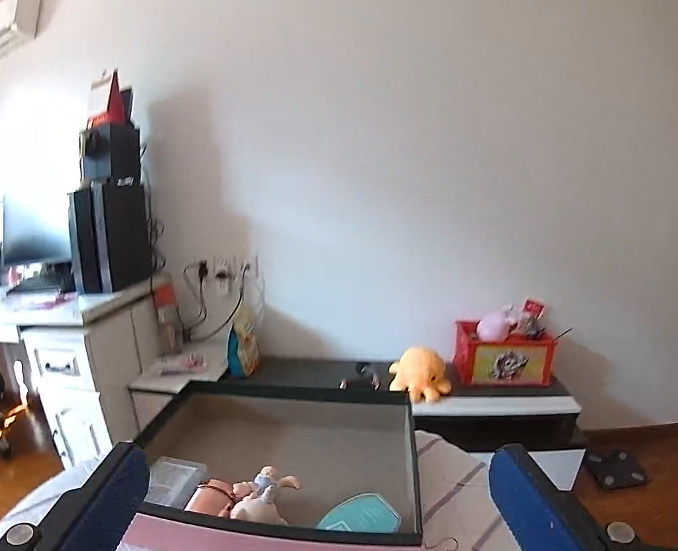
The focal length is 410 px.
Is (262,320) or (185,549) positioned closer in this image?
(185,549)

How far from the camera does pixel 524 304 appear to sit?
1429 millimetres

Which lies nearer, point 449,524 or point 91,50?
point 449,524

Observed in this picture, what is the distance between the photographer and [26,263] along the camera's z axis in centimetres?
140.1

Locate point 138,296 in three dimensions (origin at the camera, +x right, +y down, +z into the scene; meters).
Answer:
(-0.695, 0.057, 1.298)

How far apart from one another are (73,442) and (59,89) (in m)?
1.562

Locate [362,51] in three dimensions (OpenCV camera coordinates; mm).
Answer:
(95, -830, 1346)

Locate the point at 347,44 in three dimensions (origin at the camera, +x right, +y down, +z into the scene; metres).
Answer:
(0.043, -0.862, 1.345)

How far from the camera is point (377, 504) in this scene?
0.298m

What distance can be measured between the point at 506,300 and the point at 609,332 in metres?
0.514

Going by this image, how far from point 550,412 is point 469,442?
273 millimetres

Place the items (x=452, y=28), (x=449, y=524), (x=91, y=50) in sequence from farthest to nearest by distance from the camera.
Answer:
(x=91, y=50) > (x=452, y=28) > (x=449, y=524)

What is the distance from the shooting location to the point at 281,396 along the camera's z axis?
0.482 m

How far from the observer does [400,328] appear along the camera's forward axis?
4.864ft

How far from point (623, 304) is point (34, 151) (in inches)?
106.95

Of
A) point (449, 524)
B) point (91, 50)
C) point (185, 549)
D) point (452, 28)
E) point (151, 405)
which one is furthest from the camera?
point (91, 50)

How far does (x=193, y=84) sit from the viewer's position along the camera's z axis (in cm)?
140.9

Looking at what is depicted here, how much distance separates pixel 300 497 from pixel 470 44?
1.545 metres

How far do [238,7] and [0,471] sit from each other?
2.211 metres

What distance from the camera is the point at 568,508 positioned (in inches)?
2.75

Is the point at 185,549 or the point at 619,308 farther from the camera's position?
the point at 619,308

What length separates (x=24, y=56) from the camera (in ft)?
4.701

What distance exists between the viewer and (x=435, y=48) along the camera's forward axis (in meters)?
1.320
